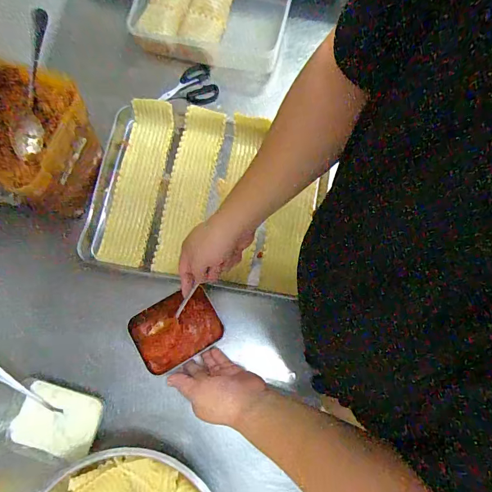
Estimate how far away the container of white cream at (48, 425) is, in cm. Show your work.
Edge pixels: (20, 408), (96, 434)
Physical span parallel to the image plane ~ 12.2 cm
Apparent span = sqrt((96 - 20)**2 + (434 - 408)**2) = 80 px
Focal length ~ 370 px
Depth = focal length * physical span / apparent span = 370 * 12.2 / 80 = 56.4 cm
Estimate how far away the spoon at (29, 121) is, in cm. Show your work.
Edge pixels: (33, 11), (28, 160)
Physical span parallel to the image plane ~ 20.9 cm
Apparent span = sqrt((33 - 28)**2 + (160 - 11)**2) = 149 px
Depth = focal length * physical span / apparent span = 370 * 20.9 / 149 = 51.9 cm
